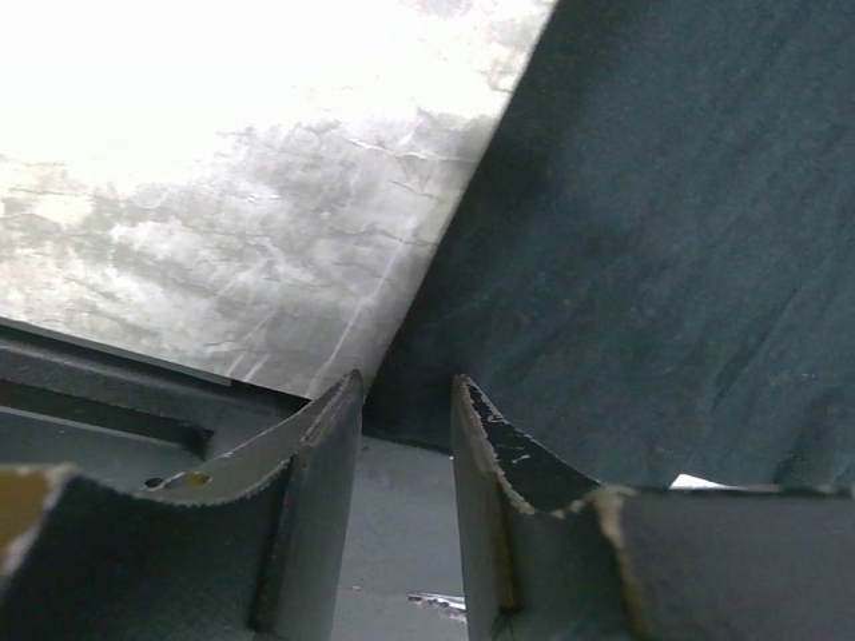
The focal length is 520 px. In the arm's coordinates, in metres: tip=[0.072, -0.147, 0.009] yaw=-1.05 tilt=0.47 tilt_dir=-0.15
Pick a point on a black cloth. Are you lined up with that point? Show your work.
Black cloth: at (639, 283)
Going straight down, the gripper lands at: (400, 376)
Gap right in the image: about 0.076 m
Gap up in the image: about 0.021 m
Image right, in the arm's axes = (cos(yaw), sin(yaw)) = (cos(-1.05), sin(-1.05)) = (0.498, -0.867)
Image up, in the arm's axes = (-sin(yaw), cos(yaw)) = (0.867, 0.498)
Move = gap right * image right + gap up * image up = 0.076 * (0.498, -0.867) + 0.021 * (0.867, 0.498) = (0.056, -0.055) m
Target = tip + move = (0.072, -0.147) + (0.056, -0.055) = (0.128, -0.202) m
Length of the move = sqrt(0.056^2 + (-0.055)^2) = 0.078 m
Lined up (within 0.02 m)? 0.078 >= 0.02, so no
